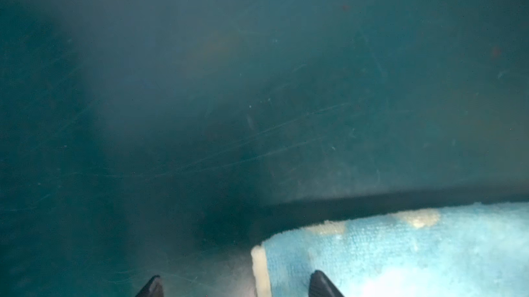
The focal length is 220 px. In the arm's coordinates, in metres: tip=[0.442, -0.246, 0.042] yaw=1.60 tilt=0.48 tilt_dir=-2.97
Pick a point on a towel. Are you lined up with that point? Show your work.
Towel: at (450, 269)
Where the gripper would land: (236, 254)
Error right in the picture ≈ 0.105 m
Error up in the picture ≈ 0.000 m
Picture right, in the arm's axes = (cos(yaw), sin(yaw)) = (cos(1.60), sin(1.60)) = (-0.029, 1.000)
Picture up, in the arm's axes = (-sin(yaw), cos(yaw)) = (-1.000, -0.029)
Move = error right × picture right + error up × picture up = 0.105 × (-0.029, 1.000) + 0.000 × (-1.000, -0.029) = (-0.003, 0.105) m
New position = tip + move = (0.442, -0.246) + (-0.003, 0.105) = (0.439, -0.141) m
Length of the move = √((-0.003)² + 0.105²) = 0.105 m
Lined up (within 0.02 m)? 0.105 ≥ 0.02, so no
